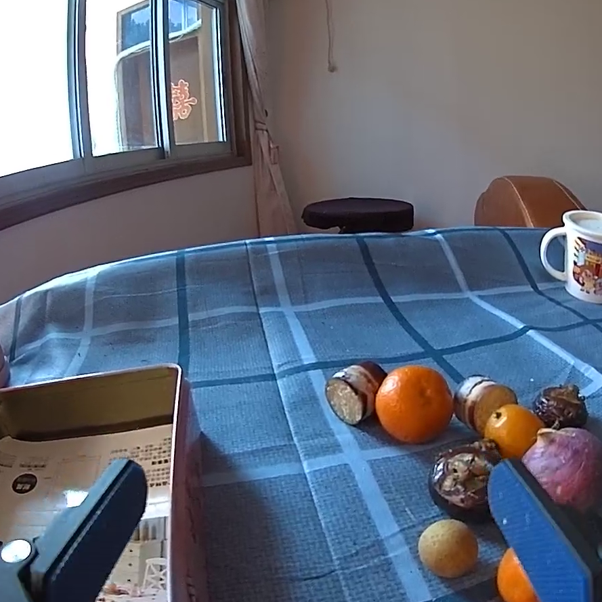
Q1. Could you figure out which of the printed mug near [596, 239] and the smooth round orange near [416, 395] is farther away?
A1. printed mug

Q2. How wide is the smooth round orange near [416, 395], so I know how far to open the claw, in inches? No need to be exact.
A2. 2

